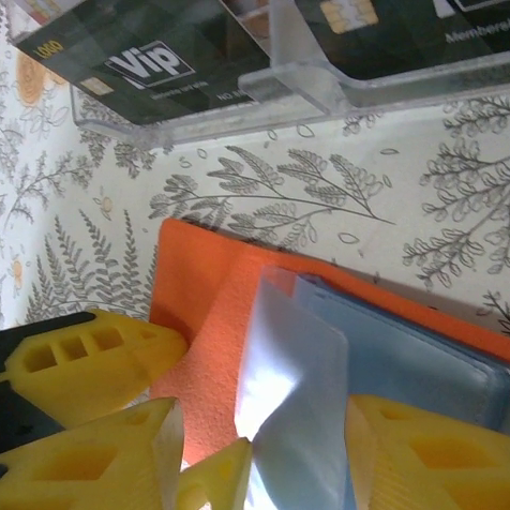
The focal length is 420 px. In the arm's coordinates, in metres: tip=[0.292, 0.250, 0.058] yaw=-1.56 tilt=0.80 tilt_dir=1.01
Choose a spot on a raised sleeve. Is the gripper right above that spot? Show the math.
Raised sleeve: pixel (294, 375)
Going straight down, the gripper lands at: (340, 377)
Offset right in the image ≈ -0.016 m
Offset up in the image ≈ -0.003 m
Image right, in the arm's axes = (cos(yaw), sin(yaw)) = (cos(-1.56), sin(-1.56)) = (0.011, -1.000)
Image up, in the arm's axes = (-sin(yaw), cos(yaw)) = (1.000, 0.011)
Move = offset right × image right + offset up × image up = -0.016 × (0.011, -1.000) + (-0.003) × (1.000, 0.011) = (-0.003, 0.016) m
New position = tip + move = (0.292, 0.250) + (-0.003, 0.016) = (0.289, 0.266) m
Distance to move = √((-0.003)² + 0.016²) = 0.016 m
Lined up (within 0.02 m)? 0.016 < 0.02, so yes
